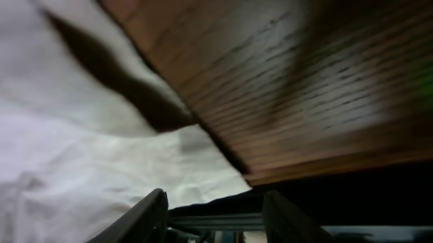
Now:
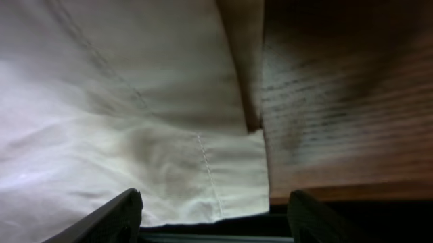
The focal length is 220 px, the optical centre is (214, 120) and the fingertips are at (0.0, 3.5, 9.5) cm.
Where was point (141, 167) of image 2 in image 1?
[136, 165]
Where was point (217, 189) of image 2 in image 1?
[194, 176]
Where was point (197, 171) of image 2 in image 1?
[172, 164]
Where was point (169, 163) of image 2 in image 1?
[151, 160]
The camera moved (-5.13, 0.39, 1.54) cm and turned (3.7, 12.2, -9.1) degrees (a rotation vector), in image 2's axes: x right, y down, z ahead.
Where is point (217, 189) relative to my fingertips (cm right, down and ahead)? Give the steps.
Match in image 1: (194, 176)
Lens distortion: small
With the camera's turn undone = (194, 176) rotated by (-3.7, -12.2, 9.1) degrees = (134, 186)
Parallax in x = 134 − 217 = -83 px
Pixels from centre = 134 − 214 = -80 px
Depth = (focal length × move right − pixels from centre × move ahead) ÷ parallax = (220 × (-5.13) − (-80) × 1.54) ÷ (-83) = (-1128.6 − (-123.2)) ÷ (-83) = -1005.4 ÷ (-83) = 12.1 cm
Right of the camera = (x − centre x) × depth ÷ focal length = (217 − 214) × 12.1 ÷ 220 = 0.2 cm
Down from the camera = (y − centre y) × depth ÷ focal length = (189 − 120) × 12.1 ÷ 220 = 3.8 cm
From the fingertips = (right, down, depth) − fingertips = (0.2, 3.8, 12.1) − (0.0, 3.5, 9.5) = (0.2, 0.3, 2.6) cm
Between the fingers? no
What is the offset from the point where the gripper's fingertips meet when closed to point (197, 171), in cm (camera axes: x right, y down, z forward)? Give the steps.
Match in image 1: (172, 164)
Lens distortion: small
With the camera's turn undone = (172, 164) rotated by (-3.7, -12.2, 9.1) degrees = (111, 171)
Parallax in x = 111 − 197 = -86 px
Pixels from centre = 111 − 214 = -103 px
Depth = (focal length × move right − pixels from centre × move ahead) ÷ parallax = (220 × (-5.13) − (-103) × 1.54) ÷ (-86) = (-1128.6 − (-158.62)) ÷ (-86) = -969.98 ÷ (-86) = 11.3 cm
Right of the camera = (x − centre x) × depth ÷ focal length = (197 − 214) × 11.3 ÷ 220 = -0.9 cm
Down from the camera = (y − centre y) × depth ÷ focal length = (171 − 120) × 11.3 ÷ 220 = 2.6 cm
From the fingertips = (right, down, depth) − fingertips = (-0.9, 2.6, 11.3) − (0.0, 3.5, 9.5) = (-0.9, -0.9, 1.8) cm
Between the fingers? no
